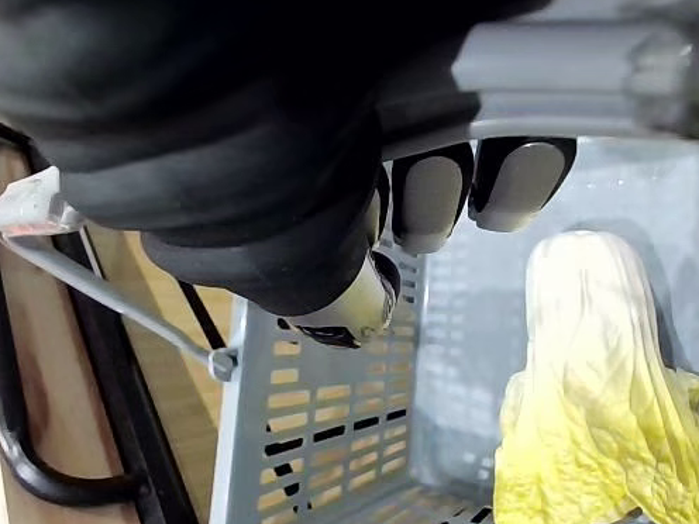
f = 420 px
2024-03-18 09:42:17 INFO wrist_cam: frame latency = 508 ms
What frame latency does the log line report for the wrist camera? 508 ms
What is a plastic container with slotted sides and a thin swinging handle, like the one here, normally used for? It is normally used for carrying goods, such as groceries while shopping.
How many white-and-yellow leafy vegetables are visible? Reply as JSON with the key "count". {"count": 1}
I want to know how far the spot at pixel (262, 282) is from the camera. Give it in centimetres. 7.2
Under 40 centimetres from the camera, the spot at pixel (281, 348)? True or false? true
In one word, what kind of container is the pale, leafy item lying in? Basket
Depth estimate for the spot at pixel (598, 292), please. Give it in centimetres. 26.4
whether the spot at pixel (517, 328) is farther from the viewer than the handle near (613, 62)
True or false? true
